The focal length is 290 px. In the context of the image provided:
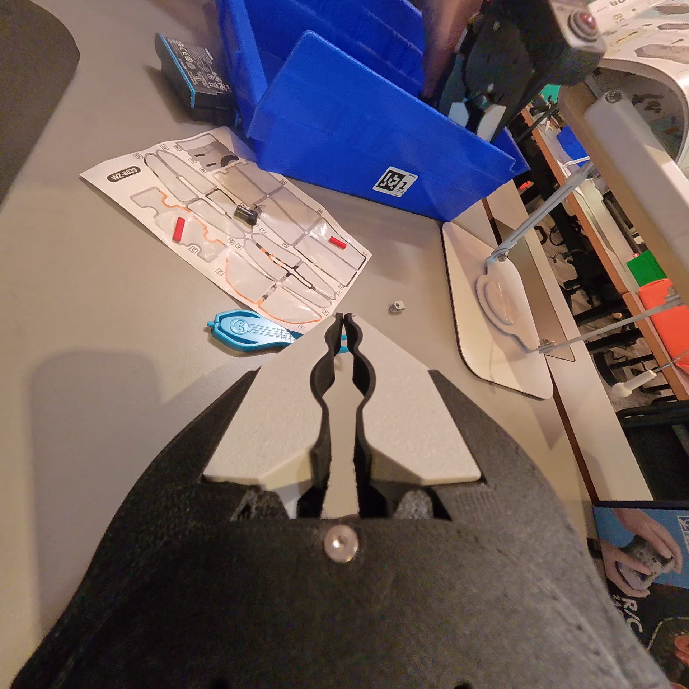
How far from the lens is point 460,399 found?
0.085 meters

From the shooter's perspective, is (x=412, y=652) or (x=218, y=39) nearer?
(x=412, y=652)

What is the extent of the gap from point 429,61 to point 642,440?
1.386m

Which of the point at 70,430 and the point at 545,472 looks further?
the point at 545,472

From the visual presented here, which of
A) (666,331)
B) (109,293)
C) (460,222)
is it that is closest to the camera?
(109,293)

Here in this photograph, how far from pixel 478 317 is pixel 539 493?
1.001 ft

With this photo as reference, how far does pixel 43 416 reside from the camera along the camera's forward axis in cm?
12.4

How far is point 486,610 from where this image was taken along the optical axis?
1.67 inches

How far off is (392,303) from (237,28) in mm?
247

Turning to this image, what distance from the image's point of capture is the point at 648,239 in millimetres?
229

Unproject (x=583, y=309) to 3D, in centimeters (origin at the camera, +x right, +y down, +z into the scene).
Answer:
(207.9, -30.4, 251.2)

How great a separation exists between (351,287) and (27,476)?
215 millimetres

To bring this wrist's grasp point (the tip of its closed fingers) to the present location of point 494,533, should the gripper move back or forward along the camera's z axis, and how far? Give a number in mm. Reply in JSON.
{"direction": "back", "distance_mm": 98}

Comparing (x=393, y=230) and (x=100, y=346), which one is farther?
(x=393, y=230)

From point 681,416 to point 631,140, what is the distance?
48.08 inches

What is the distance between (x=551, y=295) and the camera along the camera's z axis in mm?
498

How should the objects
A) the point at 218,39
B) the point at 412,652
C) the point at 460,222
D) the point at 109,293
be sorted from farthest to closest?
the point at 460,222 > the point at 218,39 > the point at 109,293 > the point at 412,652

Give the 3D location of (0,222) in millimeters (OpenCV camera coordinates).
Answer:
(-169, -60, 142)

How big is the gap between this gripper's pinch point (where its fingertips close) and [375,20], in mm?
391

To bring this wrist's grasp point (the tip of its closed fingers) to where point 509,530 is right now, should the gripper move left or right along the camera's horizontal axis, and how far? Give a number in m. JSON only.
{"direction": "right", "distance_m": 0.031}

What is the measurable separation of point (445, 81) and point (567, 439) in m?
0.399

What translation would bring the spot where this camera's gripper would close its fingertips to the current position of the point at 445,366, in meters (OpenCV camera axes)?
(0.096, 0.036, 0.125)

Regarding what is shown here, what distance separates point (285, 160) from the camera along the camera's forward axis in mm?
246

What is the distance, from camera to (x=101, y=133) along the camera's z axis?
0.614 ft

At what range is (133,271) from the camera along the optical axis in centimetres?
16.5

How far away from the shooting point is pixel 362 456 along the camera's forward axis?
0.187 meters

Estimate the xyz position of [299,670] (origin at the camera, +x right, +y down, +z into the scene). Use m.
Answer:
(-0.006, 0.042, 0.037)
